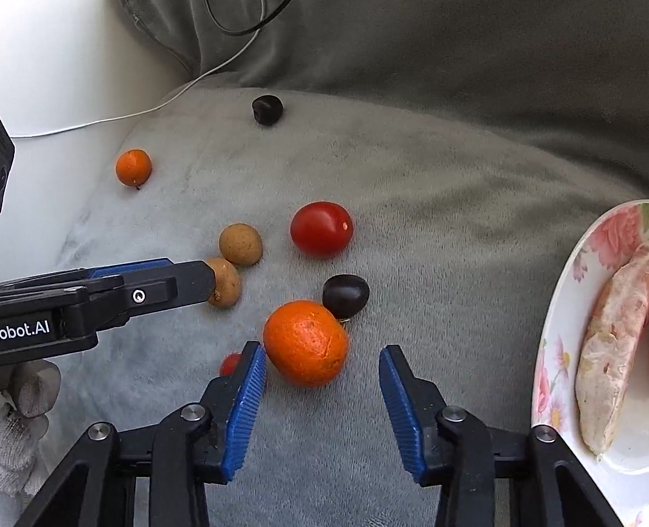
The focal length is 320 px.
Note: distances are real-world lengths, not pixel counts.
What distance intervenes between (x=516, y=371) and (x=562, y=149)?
0.507 ft

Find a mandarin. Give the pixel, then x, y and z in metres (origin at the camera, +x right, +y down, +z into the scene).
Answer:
[306,343], at (-0.008, 0.033, 0.132)

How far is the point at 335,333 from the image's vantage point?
0.138 metres

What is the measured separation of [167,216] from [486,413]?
25.7 centimetres

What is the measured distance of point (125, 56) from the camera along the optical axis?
27.3cm

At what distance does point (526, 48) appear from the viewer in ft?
0.432

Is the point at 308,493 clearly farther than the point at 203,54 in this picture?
No

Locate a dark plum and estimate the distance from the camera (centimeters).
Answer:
(345, 296), 15.3 centimeters

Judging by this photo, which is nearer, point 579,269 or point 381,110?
point 579,269

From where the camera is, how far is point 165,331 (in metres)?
0.198

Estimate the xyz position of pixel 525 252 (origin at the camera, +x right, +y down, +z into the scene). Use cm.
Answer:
(10.5, -0.6, 14.5)

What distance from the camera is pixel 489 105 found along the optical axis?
0.189 meters

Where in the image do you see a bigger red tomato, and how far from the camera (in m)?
(322,229), 0.162 m

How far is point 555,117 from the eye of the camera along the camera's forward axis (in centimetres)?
15.9

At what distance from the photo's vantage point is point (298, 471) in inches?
5.50

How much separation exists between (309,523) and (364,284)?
13.0 centimetres

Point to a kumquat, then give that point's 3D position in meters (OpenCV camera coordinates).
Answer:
(134, 166), at (-0.178, -0.092, 0.254)

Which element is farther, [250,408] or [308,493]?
[308,493]

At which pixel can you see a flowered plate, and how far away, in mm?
(572,275), 108 mm

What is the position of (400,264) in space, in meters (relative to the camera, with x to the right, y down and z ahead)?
(0.040, 0.000, 0.166)

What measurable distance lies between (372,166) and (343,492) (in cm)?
18.6

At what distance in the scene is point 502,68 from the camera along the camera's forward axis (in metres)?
0.157
